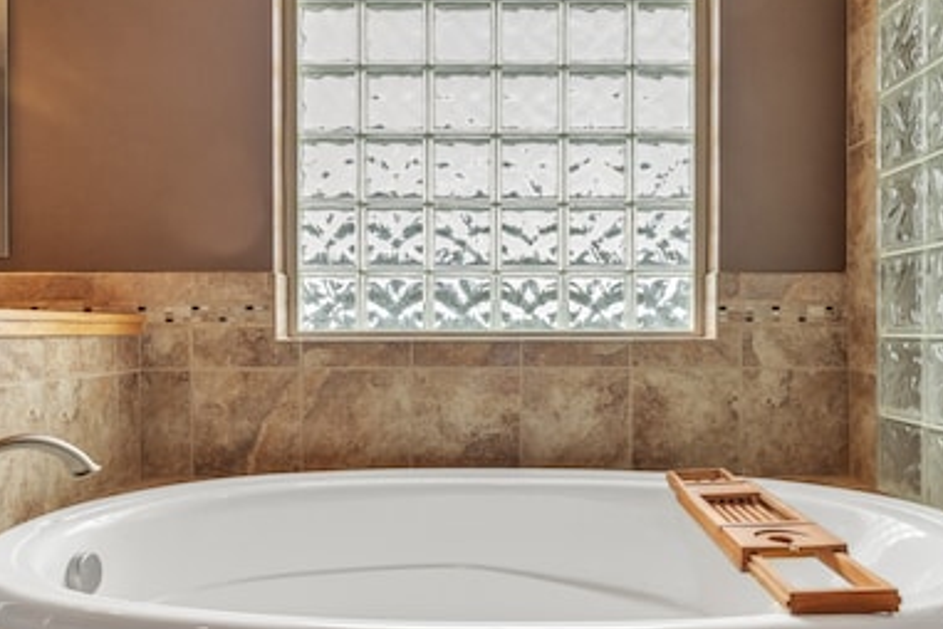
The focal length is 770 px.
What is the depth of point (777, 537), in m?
1.210
